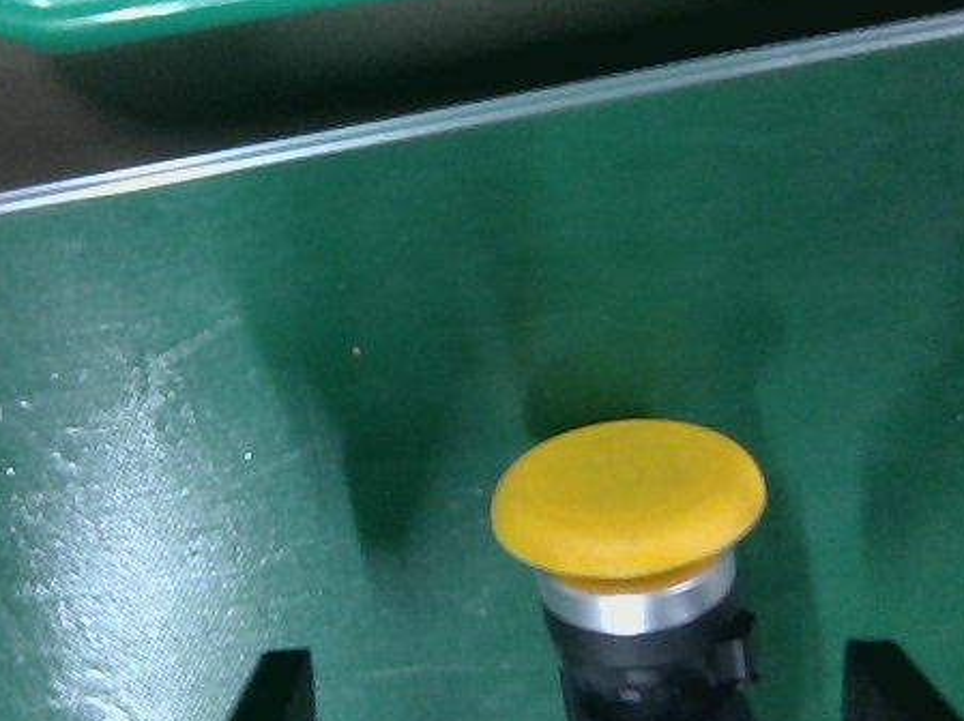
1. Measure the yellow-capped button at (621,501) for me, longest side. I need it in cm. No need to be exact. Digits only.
4
